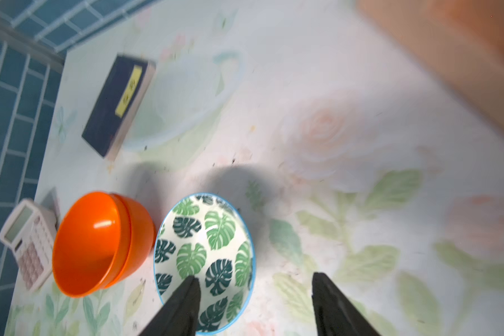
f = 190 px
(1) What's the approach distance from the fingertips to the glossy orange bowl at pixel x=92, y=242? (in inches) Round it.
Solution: 5 in.
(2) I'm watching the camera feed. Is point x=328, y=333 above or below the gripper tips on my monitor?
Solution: Below.
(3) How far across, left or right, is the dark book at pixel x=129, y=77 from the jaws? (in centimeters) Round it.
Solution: Left 25 cm.
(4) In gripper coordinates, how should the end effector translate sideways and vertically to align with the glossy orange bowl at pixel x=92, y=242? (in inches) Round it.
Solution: Left 9 in, down 5 in.
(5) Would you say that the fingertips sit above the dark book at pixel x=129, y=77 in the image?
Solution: No.
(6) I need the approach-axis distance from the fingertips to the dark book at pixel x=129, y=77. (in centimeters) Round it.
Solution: 35 cm.
